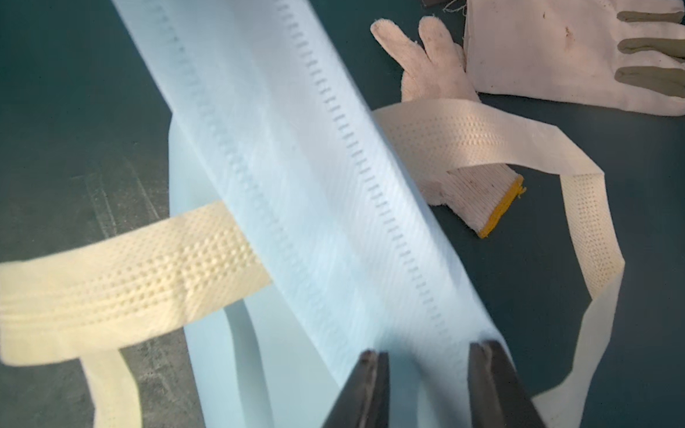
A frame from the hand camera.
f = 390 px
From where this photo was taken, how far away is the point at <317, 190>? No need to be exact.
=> 9 centimeters.
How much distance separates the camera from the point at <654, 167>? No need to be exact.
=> 33 centimeters.
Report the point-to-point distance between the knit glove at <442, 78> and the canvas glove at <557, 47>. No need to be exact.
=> 13 centimeters.
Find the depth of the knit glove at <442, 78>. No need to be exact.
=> 34 centimeters.
